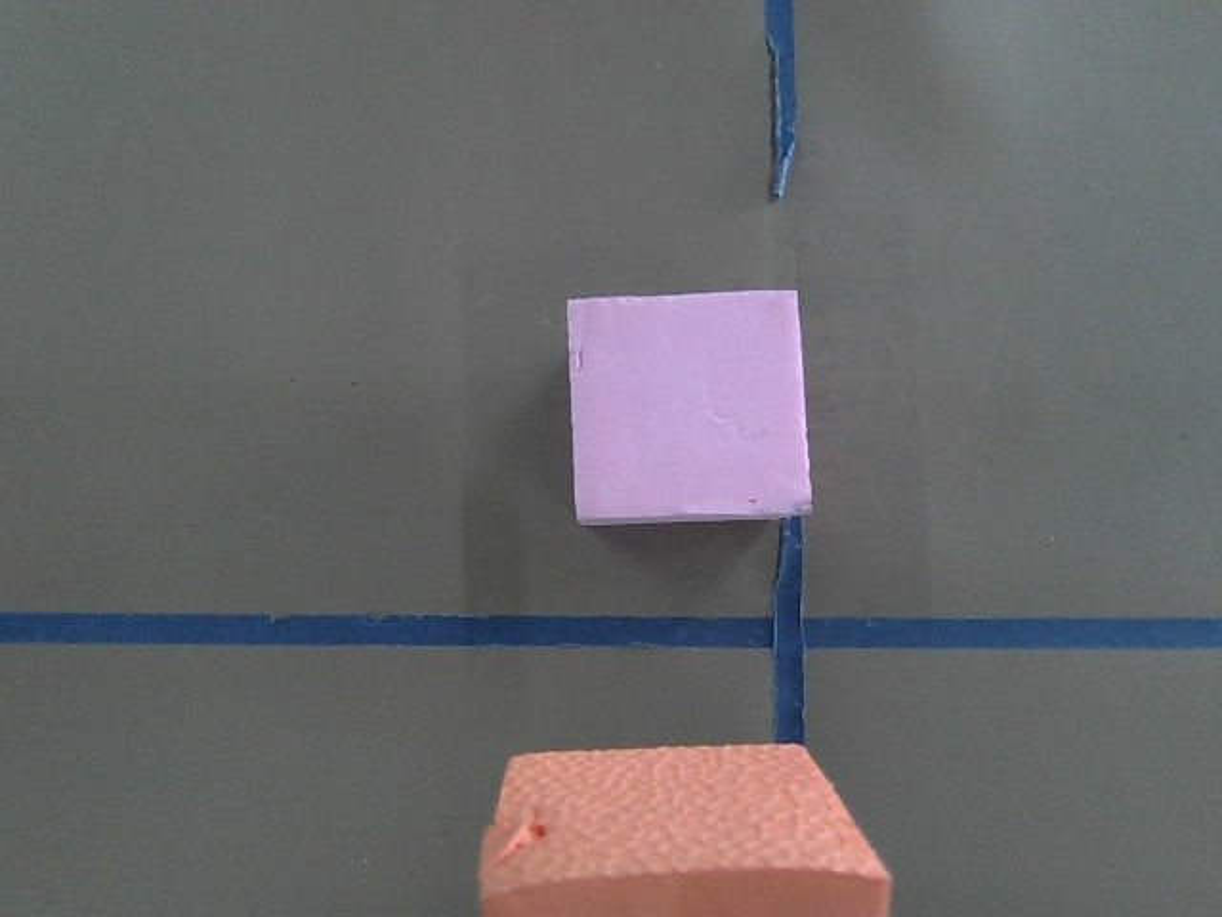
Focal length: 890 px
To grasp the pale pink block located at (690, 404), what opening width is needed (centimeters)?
6.2 cm
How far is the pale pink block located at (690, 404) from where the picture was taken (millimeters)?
235 mm
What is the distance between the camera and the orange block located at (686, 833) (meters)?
0.117 m
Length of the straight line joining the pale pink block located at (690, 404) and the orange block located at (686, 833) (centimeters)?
13.5 cm
